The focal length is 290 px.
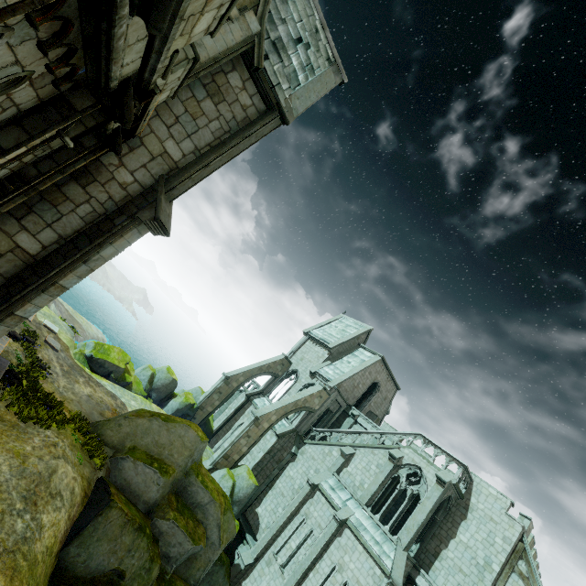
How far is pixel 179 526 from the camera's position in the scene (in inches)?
548

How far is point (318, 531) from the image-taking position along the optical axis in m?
19.9

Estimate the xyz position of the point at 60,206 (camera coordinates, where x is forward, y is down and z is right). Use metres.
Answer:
(7.75, -2.29, -6.14)

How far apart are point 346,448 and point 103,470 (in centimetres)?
1714

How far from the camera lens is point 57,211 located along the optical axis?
25.4 ft

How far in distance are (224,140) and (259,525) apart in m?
26.8

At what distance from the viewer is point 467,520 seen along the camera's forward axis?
63.7 ft

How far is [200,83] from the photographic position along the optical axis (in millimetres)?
8812

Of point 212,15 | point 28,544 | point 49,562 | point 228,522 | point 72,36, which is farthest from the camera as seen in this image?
point 228,522

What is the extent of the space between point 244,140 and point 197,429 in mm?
15564

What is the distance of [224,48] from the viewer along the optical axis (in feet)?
27.7

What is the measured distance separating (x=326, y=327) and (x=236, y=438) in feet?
56.2

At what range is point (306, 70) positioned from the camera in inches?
447

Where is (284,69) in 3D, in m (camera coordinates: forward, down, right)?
(10.39, -7.94, -0.31)

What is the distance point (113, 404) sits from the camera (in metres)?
19.3

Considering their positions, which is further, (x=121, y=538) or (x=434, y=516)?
(x=434, y=516)

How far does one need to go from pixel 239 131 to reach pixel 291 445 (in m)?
24.9

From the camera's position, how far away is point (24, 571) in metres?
7.87

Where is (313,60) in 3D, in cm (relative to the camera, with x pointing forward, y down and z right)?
(1170, -926, 82)

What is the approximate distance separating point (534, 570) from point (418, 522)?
6.44 metres

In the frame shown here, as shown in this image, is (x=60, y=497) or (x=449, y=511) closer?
(x=60, y=497)

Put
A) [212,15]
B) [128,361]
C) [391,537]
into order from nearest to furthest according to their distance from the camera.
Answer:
1. [212,15]
2. [391,537]
3. [128,361]

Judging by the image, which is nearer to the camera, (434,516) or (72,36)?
(72,36)
